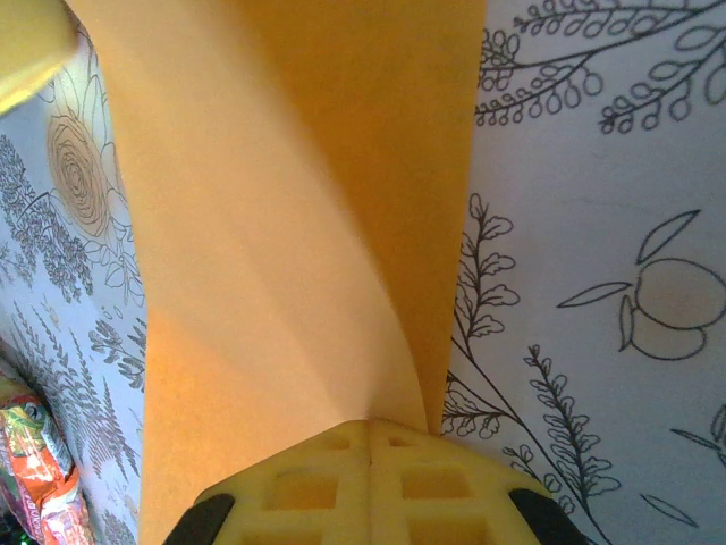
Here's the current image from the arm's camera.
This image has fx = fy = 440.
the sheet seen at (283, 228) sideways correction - 1.8 centimetres left
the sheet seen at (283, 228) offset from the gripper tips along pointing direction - 1.4 centimetres
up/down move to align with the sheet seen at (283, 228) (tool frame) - 4.2 centimetres up
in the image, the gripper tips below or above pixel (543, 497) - above
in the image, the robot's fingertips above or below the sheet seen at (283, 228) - below
